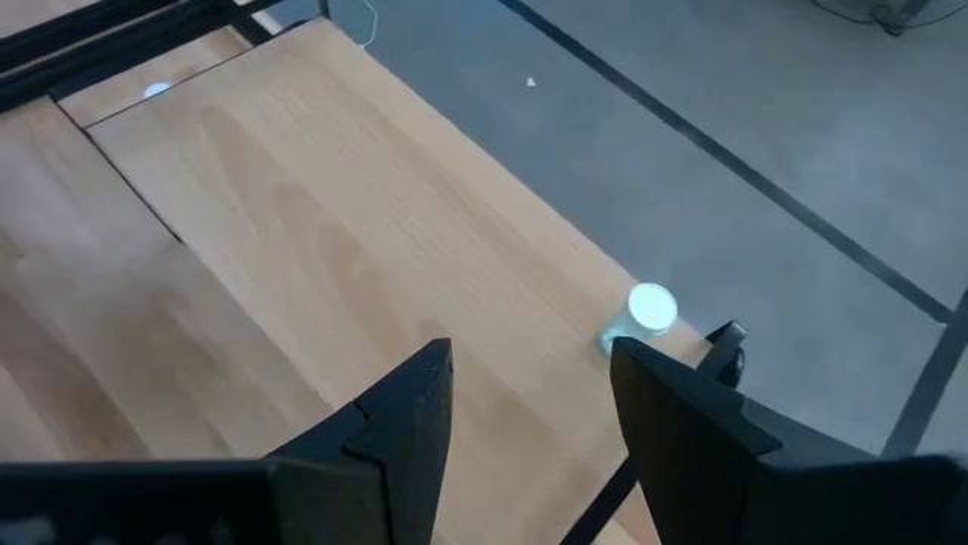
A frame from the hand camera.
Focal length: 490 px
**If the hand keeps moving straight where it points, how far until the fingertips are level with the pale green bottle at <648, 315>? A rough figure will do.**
132 mm

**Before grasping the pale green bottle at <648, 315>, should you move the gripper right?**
yes

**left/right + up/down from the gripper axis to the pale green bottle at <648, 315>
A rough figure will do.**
right 68 mm, down 53 mm

